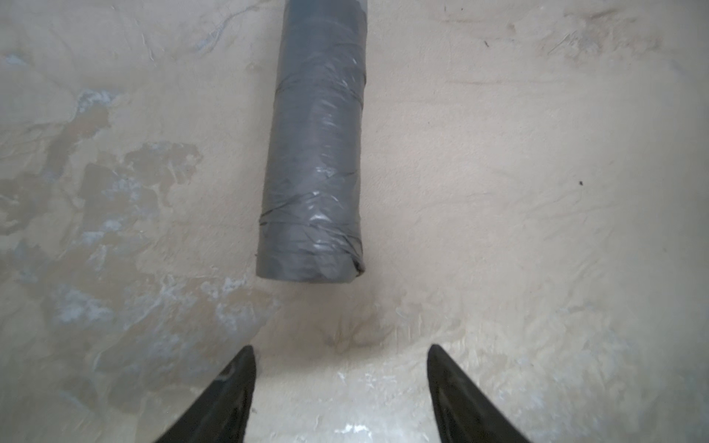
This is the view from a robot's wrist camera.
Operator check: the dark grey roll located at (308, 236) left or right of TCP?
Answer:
left
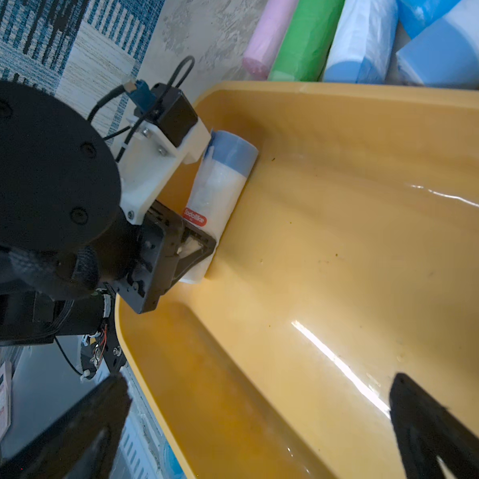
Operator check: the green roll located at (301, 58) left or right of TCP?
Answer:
right
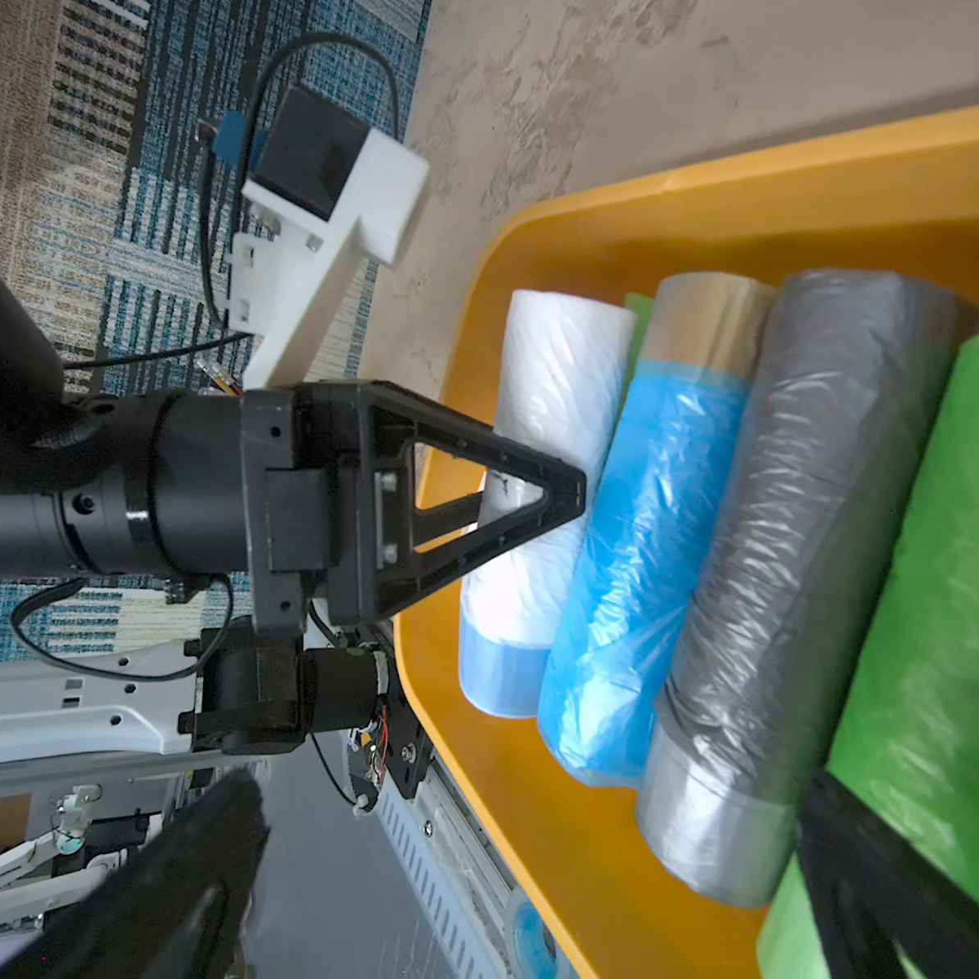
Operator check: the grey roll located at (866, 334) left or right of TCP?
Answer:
right
